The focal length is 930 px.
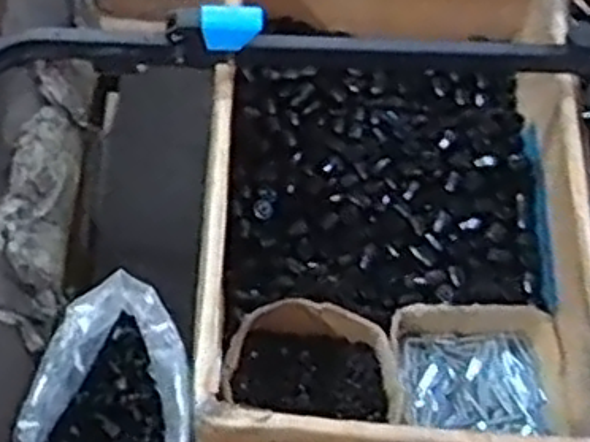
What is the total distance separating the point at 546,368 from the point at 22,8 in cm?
61.2

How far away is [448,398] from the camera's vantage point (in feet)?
3.004

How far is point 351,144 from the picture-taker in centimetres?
105.2

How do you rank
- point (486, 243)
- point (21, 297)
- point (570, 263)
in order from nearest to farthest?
point (21, 297) → point (570, 263) → point (486, 243)

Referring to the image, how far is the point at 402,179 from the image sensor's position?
40.21 inches

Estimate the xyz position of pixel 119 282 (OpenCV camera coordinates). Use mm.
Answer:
(-152, 53, 796)

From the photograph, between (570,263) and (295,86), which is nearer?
(570,263)

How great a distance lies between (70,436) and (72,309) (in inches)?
4.55

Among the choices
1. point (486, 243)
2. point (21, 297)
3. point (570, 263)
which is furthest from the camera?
point (486, 243)

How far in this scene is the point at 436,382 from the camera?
3.011ft

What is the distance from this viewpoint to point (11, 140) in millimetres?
800

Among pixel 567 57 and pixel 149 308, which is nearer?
pixel 149 308

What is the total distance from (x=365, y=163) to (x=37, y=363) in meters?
0.442

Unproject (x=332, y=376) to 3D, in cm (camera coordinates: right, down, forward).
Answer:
(3.5, 14.9, 90.3)

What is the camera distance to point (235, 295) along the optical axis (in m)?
0.923

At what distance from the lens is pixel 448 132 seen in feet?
3.397

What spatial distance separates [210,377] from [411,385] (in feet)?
0.824

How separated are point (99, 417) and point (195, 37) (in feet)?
1.141

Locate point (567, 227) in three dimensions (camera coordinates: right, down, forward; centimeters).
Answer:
(25.2, 0.6, 88.7)

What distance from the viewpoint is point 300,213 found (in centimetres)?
99.1

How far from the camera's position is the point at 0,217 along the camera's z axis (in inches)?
30.43

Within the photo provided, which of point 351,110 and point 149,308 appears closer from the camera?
point 149,308
